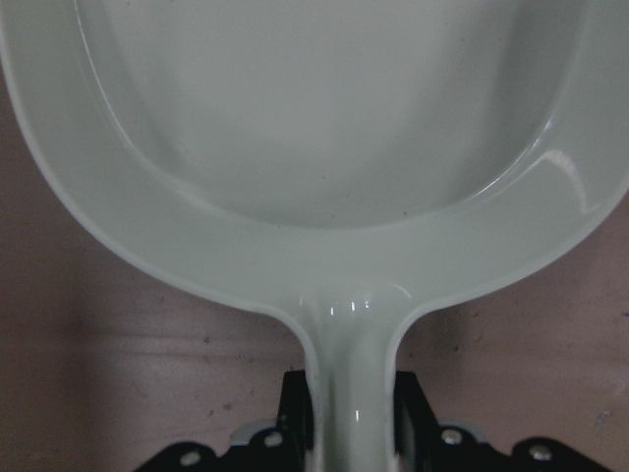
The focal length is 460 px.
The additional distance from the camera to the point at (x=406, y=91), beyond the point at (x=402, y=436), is 6.5 centimetres.
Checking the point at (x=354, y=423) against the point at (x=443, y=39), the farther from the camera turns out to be the point at (x=443, y=39).
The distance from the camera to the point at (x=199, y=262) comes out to 17.5 centimetres.
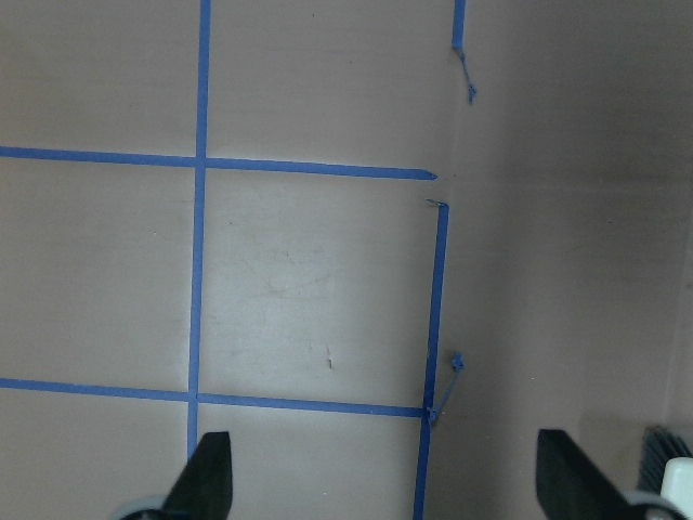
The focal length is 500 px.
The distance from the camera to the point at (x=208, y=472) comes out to 12.4 centimetres.
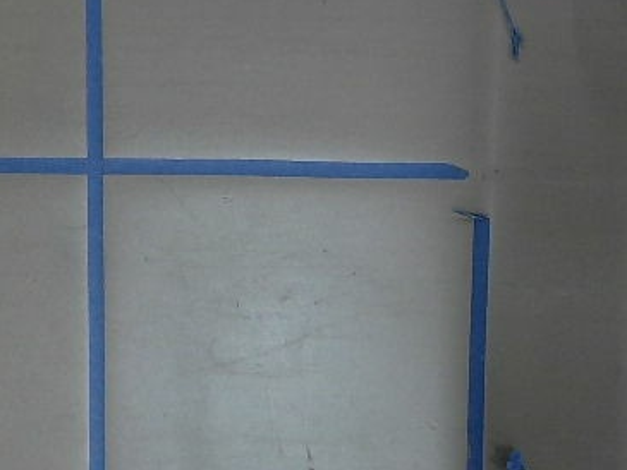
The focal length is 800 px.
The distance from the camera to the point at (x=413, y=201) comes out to 48.8 centimetres.
